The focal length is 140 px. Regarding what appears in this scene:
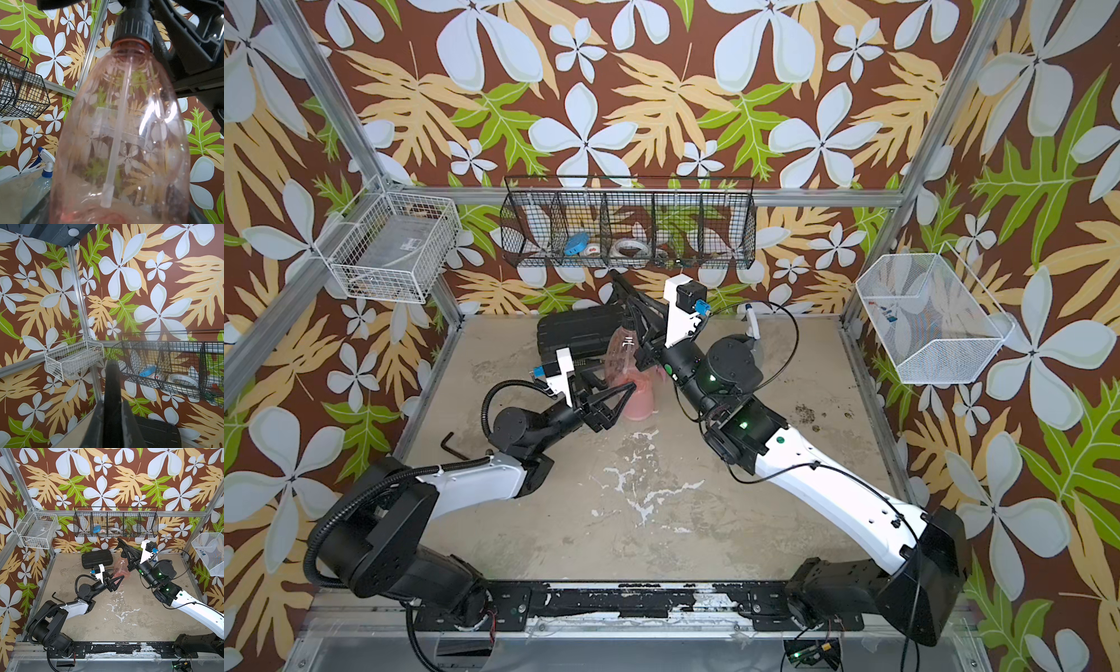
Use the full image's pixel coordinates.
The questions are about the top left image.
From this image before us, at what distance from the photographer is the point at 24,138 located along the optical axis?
603mm

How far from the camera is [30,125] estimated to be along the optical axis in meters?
0.614

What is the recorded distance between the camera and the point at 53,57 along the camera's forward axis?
2.019 ft

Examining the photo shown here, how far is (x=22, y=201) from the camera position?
47.5cm

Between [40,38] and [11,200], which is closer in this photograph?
[11,200]

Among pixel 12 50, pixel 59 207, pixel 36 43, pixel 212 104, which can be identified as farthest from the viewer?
pixel 36 43

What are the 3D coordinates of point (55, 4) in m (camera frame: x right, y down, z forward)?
(-0.041, -0.072, 0.102)

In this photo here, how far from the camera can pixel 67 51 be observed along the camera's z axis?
2.211 ft

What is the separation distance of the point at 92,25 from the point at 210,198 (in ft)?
3.212

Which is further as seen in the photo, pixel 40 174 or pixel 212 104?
pixel 40 174

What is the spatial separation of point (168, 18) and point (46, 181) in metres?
0.478

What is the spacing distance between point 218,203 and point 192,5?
731 millimetres

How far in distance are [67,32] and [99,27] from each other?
24.2 cm

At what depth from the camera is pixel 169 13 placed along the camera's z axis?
10.7cm

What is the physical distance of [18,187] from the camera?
0.531 meters

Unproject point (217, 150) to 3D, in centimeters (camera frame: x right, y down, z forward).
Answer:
(44.4, 15.3, 58.0)

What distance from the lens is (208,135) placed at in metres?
0.593
